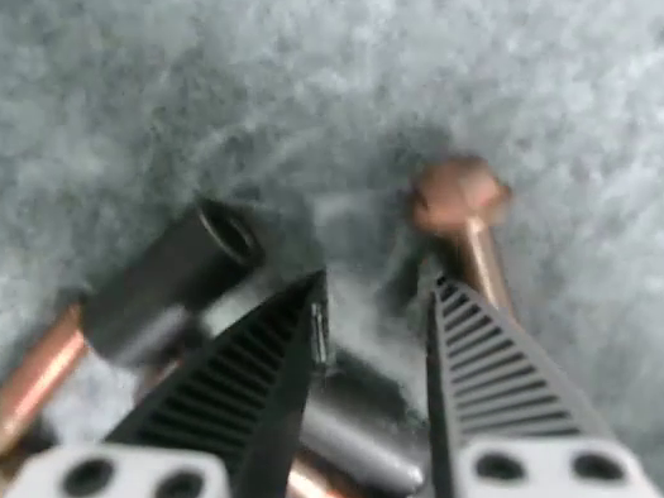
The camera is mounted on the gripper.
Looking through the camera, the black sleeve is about 0.103 m away.
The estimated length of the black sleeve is 0.038 m.
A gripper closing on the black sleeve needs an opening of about 0.015 m.
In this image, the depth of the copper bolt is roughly 0.109 m.
